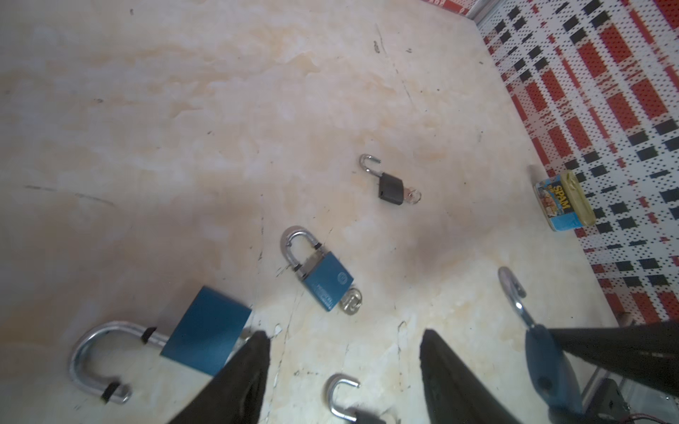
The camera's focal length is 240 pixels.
<question>How far do I shift left or right to line up with the padlock at (324, 276)?</question>
<answer>Left by 1.6 centimeters</answer>
<question>Along the tool's pointing axis, how far past the tip is the padlock at (324, 276)?</question>
<answer>10.3 centimeters</answer>
